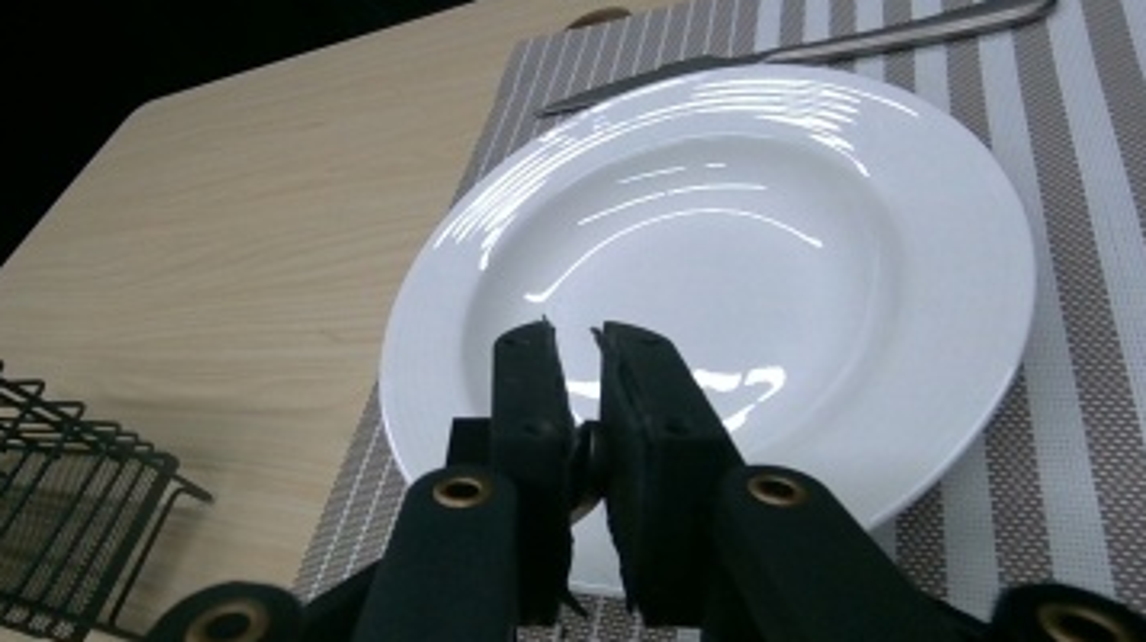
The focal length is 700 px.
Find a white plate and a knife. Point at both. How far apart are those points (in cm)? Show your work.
White plate: pixel (765, 213), depth ~ 27.0 cm
Knife: pixel (1015, 8), depth ~ 27.4 cm
Offset across the image ~ 13.0 cm
Depth offset = 27.4 - 27.0 = 0.4 cm
Straight-line distance = sqrt(offset across the image**2 + depth offset**2) = sqrt(13.0**2 + 0.4**2) = 13.0 cm
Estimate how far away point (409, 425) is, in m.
0.246
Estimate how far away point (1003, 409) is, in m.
0.199
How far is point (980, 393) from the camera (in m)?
0.172
